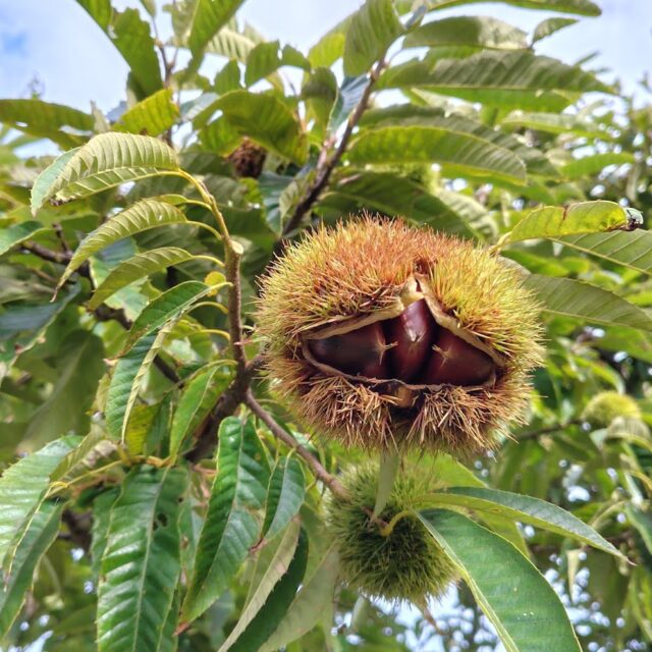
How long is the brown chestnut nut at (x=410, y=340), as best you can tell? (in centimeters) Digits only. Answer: 2.8
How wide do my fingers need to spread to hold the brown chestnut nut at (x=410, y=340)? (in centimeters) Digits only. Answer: 1.6
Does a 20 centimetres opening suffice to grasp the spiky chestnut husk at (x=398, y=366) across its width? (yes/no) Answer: yes
